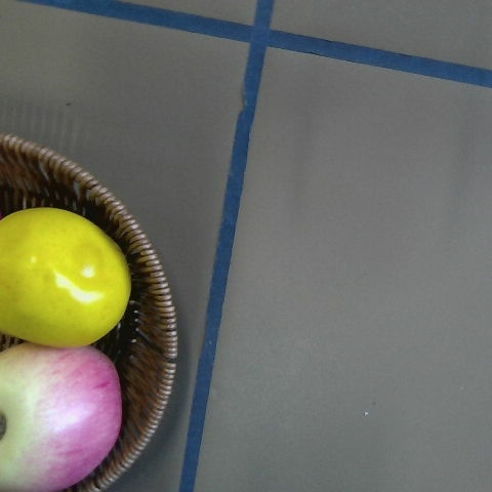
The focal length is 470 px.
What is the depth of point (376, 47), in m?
0.287
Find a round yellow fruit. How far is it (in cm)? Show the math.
Pixel: (57, 282)
Edge pixels: (57, 209), (57, 345)
Apparent size = 345 - 209 = 136 px
Physical size ≈ 7.1 cm
Depth = focal length * physical size / apparent size = 470 * 7.1 / 136 = 24.5 cm
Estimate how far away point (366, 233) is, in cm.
30.4
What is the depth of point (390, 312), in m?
0.312
